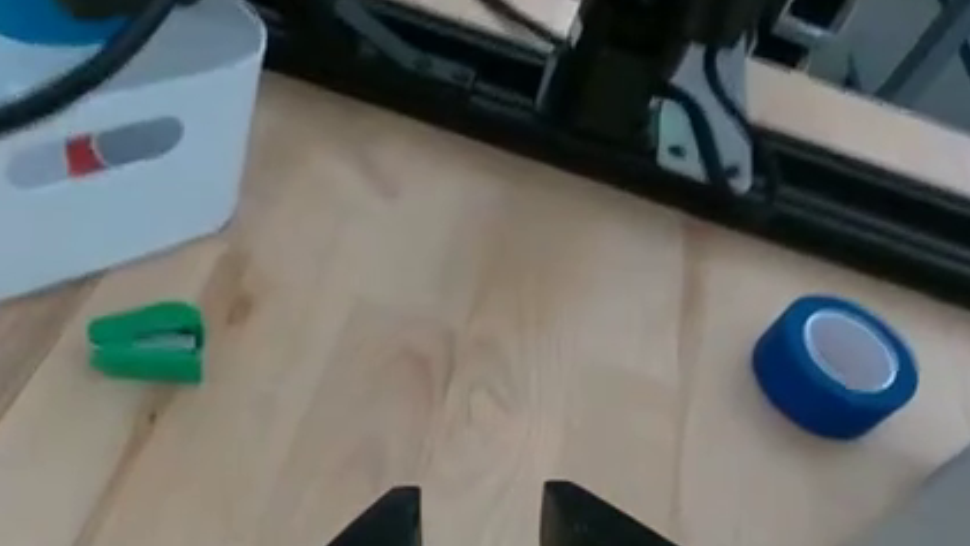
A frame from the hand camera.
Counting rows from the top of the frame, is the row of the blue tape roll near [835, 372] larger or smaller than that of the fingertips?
Smaller

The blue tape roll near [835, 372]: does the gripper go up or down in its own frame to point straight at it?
Down

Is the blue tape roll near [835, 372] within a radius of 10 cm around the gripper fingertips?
No

